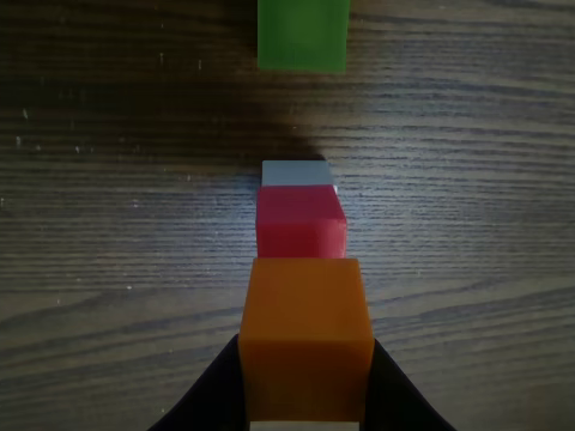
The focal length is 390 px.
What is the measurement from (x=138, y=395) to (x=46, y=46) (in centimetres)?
16.9

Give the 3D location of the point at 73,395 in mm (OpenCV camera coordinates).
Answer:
(-111, 94, 203)

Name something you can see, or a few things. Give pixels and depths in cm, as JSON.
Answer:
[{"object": "orange cube", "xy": [306, 335], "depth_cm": 7.8}, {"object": "green cube", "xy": [302, 35], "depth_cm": 11.1}, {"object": "red cube", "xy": [302, 225], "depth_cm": 10.8}, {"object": "pale grey cube", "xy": [298, 175], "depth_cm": 13.9}]

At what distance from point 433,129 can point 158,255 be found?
0.411 ft

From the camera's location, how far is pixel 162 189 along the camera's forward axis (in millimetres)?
156

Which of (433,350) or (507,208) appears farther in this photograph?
(433,350)

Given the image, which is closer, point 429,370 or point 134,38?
point 134,38

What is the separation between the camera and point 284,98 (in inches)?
5.64

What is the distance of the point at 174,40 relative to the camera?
0.437 ft

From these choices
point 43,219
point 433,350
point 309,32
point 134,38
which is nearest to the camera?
point 309,32

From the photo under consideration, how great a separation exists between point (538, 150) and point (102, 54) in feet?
0.563

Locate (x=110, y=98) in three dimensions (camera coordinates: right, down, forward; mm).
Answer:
(-63, -42, 140)

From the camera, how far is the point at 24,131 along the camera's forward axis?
143mm

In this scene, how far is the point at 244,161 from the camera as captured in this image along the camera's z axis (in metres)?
0.153

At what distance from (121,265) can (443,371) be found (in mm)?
176

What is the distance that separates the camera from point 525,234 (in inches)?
6.89

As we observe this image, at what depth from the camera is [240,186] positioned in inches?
6.19

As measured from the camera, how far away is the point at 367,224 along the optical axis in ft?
0.552
